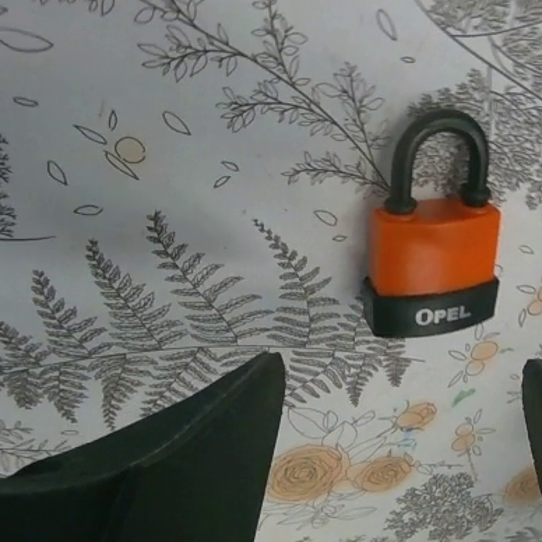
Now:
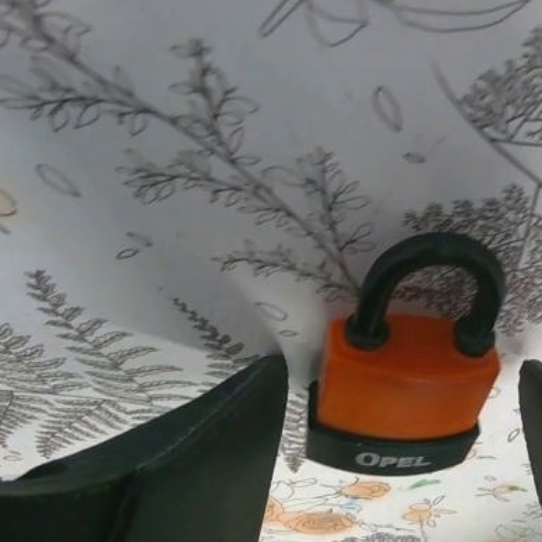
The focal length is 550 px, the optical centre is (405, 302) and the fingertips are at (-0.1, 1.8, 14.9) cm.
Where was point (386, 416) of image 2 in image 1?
[429, 272]
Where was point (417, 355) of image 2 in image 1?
[439, 213]
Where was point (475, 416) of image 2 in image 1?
[492, 266]
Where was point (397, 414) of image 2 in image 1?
[437, 267]
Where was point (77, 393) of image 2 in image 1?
[177, 344]
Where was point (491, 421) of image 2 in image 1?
[502, 301]
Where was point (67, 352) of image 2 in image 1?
[172, 297]
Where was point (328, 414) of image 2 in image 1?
[387, 284]
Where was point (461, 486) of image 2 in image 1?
[493, 393]
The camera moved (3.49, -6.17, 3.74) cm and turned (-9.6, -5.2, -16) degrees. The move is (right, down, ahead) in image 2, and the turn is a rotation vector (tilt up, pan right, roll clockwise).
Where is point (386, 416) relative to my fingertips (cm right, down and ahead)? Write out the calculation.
Same point in image 1: (429, 272)
Lens distortion: small
Without the rotation = (429, 272) rotated by (9.6, 5.2, 16) degrees = (501, 194)
Shift in y = 194 − 416 = -222 px
Pixels from centre = 194 − 302 = -108 px
Depth = (focal length × move down − pixels from centre × move ahead) ÷ shift = (550 × (-6.17) − (-108) × 3.74) ÷ (-222) = (-3393.5 − (-403.92)) ÷ (-222) = -2989.58 ÷ (-222) = 13.5 cm
Right of the camera = (x − centre x) × depth ÷ focal length = (386 − 405) × 13.5 ÷ 550 = -0.5 cm
Down from the camera = (y − centre y) × depth ÷ focal length = (416 − 302) × 13.5 ÷ 550 = 2.8 cm
Offset = (right, down, depth) − fingertips = (-0.5, 2.8, 13.5) − (-0.1, 1.8, 14.9) = (-0.4, 1.0, -1.4) cm
Between the fingers? yes
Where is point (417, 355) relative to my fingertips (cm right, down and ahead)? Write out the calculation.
Same point in image 1: (439, 213)
Lens distortion: small
Without the rotation = (439, 213) rotated by (9.6, 5.2, 16) degrees = (529, 135)
Shift in y = 135 − 355 = -220 px
Pixels from centre = 135 − 302 = -167 px
Depth = (focal length × move down − pixels from centre × move ahead) ÷ shift = (550 × (-6.17) − (-167) × 3.74) ÷ (-220) = (-3393.5 − (-624.58)) ÷ (-220) = -2768.92 ÷ (-220) = 12.6 cm
Right of the camera = (x − centre x) × depth ÷ focal length = (417 − 405) × 12.6 ÷ 550 = 0.3 cm
Down from the camera = (y − centre y) × depth ÷ focal length = (355 − 302) × 12.6 ÷ 550 = 1.2 cm
Offset = (right, down, depth) − fingertips = (0.3, 1.2, 12.6) − (-0.1, 1.8, 14.9) = (0.4, -0.6, -2.3) cm
Between the fingers? no
